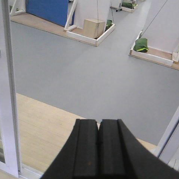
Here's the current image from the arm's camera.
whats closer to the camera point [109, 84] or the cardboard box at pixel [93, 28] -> Point [109, 84].
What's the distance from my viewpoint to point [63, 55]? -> 234.2 centimeters.
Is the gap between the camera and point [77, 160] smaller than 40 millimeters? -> Nope.
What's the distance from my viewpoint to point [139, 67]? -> 237.3 centimeters.
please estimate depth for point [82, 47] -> 258.0 centimeters.
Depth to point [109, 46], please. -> 275.4 centimeters.
